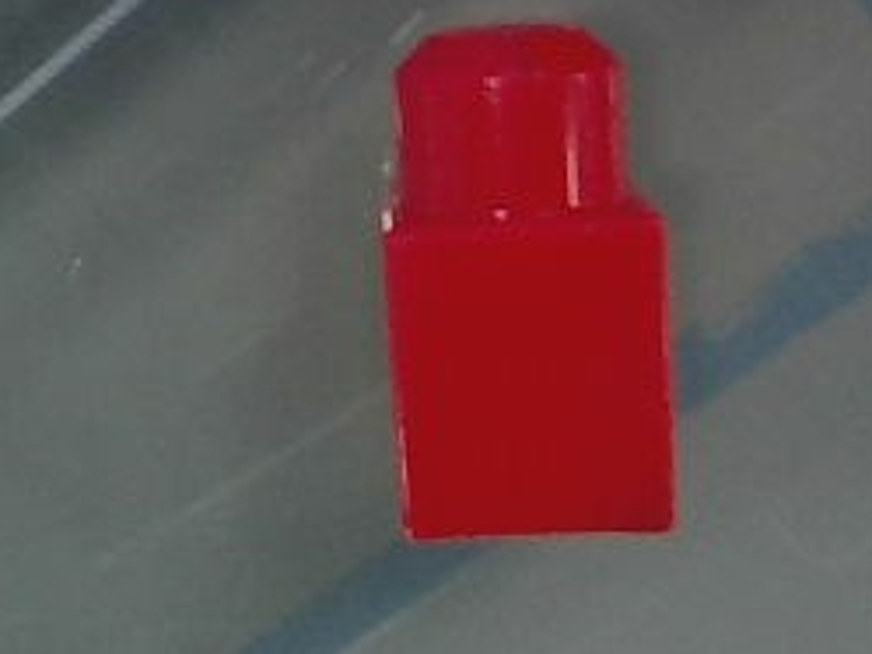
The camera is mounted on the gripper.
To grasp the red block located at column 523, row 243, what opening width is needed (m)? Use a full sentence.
For the red block located at column 523, row 243, the width is 0.030 metres.
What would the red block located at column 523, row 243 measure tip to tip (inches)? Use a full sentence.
In real life, the red block located at column 523, row 243 is about 2.2 inches long.
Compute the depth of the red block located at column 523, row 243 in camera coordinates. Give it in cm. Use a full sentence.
In camera coordinates, the red block located at column 523, row 243 has a depth of 17.8 centimetres.
